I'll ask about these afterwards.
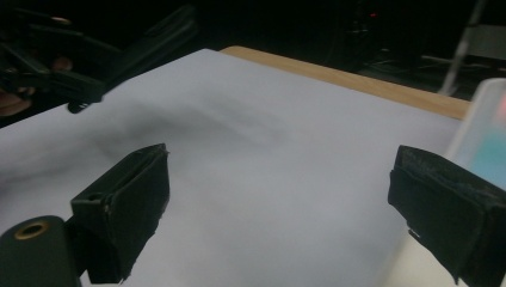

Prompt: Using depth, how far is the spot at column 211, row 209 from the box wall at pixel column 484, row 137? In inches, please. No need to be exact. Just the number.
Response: 10

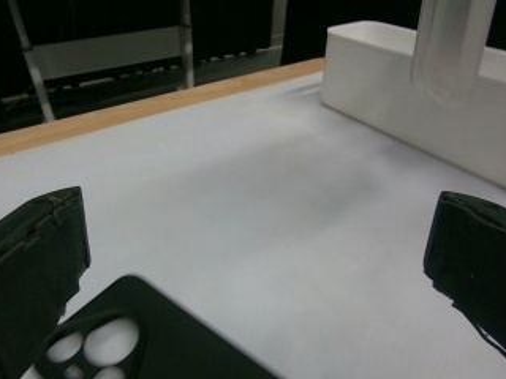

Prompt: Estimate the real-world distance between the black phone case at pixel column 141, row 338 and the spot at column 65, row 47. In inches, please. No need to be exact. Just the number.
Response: 64

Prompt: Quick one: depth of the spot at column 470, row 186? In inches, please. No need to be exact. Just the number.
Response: 14

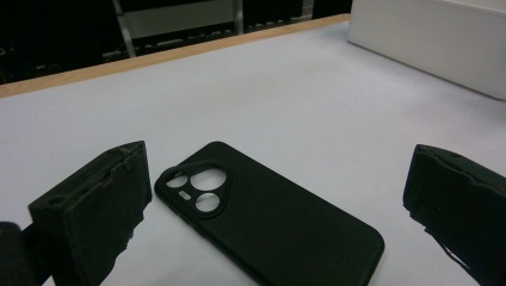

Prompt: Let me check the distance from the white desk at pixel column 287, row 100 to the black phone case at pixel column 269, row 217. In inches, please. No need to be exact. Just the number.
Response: 7

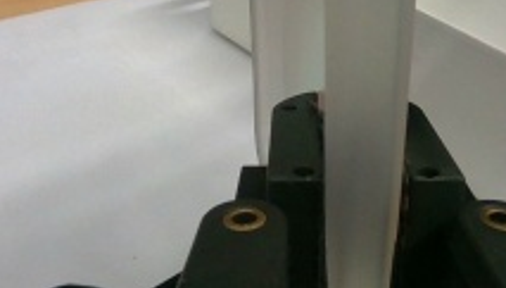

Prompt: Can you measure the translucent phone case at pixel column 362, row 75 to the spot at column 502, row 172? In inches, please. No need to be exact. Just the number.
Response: 9

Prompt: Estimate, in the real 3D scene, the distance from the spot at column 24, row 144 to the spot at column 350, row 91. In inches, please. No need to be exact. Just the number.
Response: 10

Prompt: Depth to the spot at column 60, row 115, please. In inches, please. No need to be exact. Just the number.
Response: 12

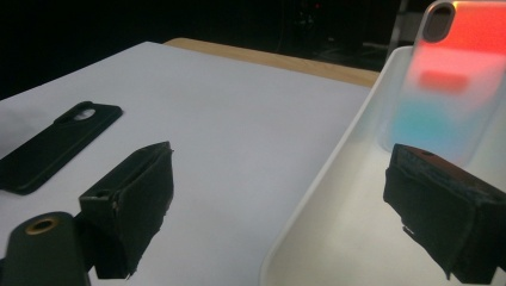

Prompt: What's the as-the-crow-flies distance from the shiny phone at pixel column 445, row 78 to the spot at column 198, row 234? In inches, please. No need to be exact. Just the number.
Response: 10

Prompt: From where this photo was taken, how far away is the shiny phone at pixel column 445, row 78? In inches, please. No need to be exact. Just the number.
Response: 9

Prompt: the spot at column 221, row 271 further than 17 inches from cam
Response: No

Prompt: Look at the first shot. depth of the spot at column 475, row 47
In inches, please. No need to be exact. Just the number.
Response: 51

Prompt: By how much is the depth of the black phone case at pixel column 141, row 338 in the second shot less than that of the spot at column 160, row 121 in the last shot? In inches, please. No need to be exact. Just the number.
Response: 7

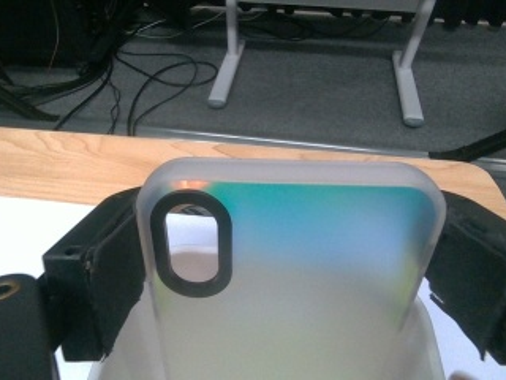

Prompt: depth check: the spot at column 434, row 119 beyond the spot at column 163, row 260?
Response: Yes

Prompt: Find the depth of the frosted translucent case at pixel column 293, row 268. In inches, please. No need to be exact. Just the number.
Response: 3

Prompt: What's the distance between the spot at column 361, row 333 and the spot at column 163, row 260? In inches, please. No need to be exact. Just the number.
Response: 2

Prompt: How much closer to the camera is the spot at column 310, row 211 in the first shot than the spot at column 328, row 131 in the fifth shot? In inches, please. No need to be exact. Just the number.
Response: 2

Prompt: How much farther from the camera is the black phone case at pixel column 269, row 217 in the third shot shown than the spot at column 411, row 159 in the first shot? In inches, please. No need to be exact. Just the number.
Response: 4

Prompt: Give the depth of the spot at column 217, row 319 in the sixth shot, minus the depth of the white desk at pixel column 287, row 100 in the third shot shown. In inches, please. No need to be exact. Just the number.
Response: -9

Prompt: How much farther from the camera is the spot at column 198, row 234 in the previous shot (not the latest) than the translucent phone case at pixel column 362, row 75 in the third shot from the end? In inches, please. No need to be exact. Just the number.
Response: 6

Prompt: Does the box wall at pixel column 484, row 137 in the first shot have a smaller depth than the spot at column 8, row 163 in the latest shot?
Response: Yes

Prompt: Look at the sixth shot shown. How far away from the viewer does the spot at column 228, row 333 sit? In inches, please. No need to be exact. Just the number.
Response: 4

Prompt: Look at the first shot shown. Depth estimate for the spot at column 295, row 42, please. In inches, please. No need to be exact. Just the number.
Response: 60

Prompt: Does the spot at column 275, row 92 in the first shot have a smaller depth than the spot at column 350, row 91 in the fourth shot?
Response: No

